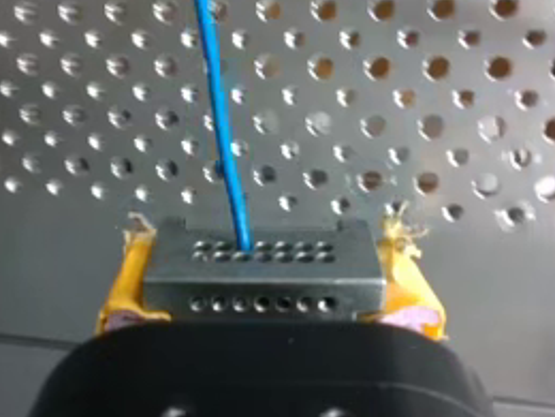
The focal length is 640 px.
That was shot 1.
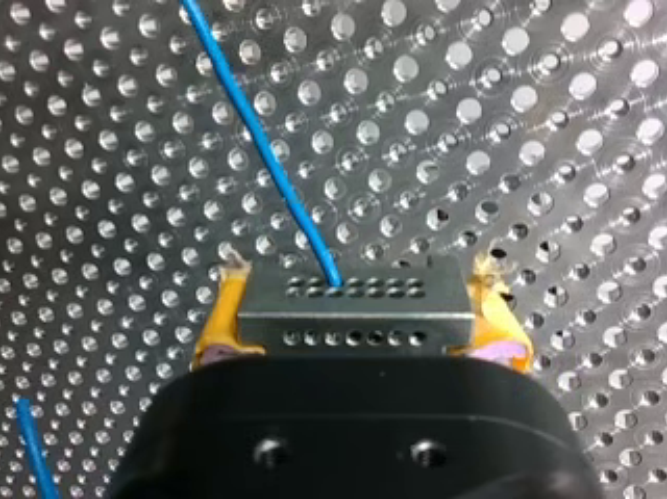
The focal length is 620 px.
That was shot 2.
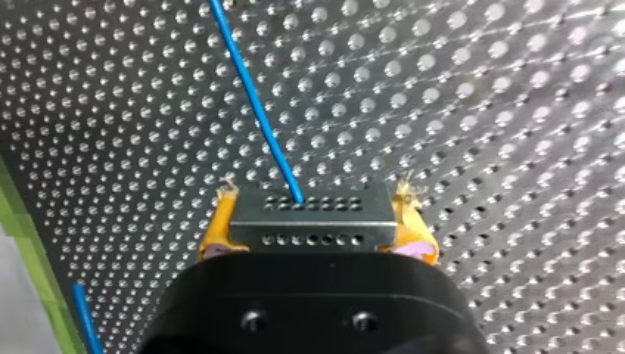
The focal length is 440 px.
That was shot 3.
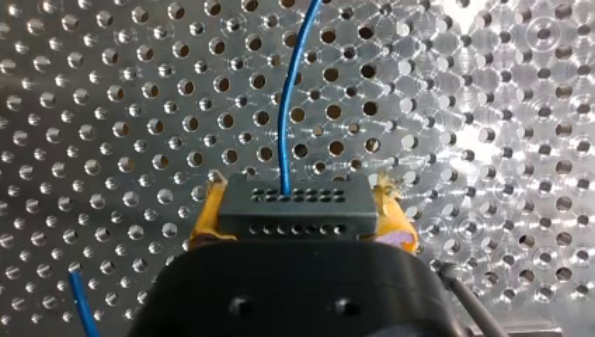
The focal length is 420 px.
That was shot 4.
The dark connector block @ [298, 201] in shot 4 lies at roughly 0.120 m from the camera.
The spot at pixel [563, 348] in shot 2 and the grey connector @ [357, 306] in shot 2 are 0.173 m apart.
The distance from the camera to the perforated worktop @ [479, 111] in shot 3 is 0.266 m.
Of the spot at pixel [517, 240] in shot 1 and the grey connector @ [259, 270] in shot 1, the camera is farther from the spot at pixel [517, 240] in shot 1.
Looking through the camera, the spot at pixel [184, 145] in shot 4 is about 0.237 m away.
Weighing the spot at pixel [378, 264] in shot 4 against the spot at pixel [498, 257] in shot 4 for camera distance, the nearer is the spot at pixel [378, 264] in shot 4.
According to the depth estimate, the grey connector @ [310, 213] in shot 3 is 0.115 m from the camera.
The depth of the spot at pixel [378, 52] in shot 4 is 0.224 m.
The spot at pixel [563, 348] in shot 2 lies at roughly 0.257 m from the camera.
